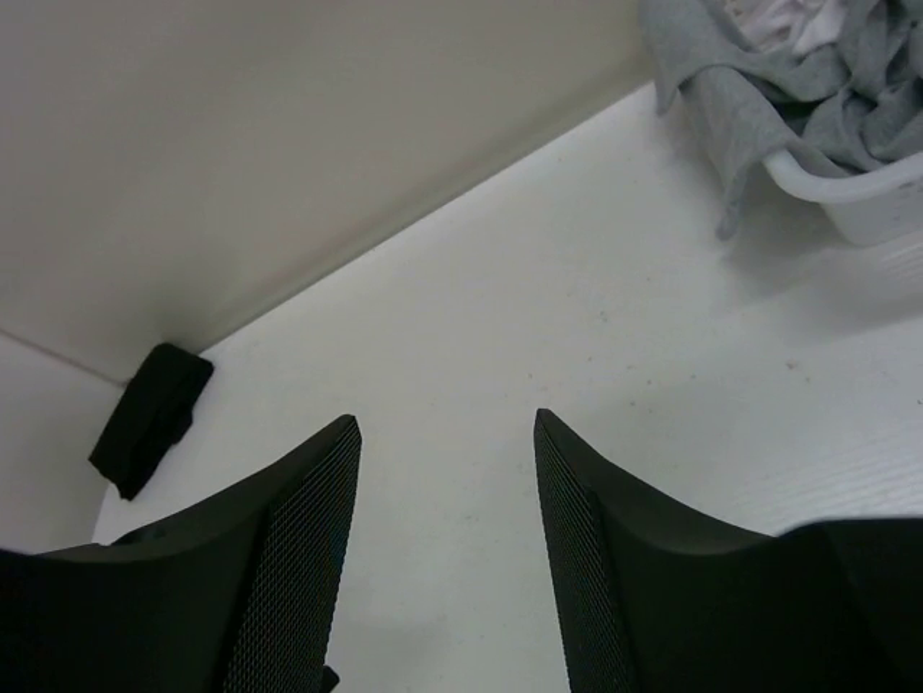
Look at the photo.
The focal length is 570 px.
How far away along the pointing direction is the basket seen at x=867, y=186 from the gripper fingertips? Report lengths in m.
Around 0.155 m

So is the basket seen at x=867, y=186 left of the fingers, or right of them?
Right

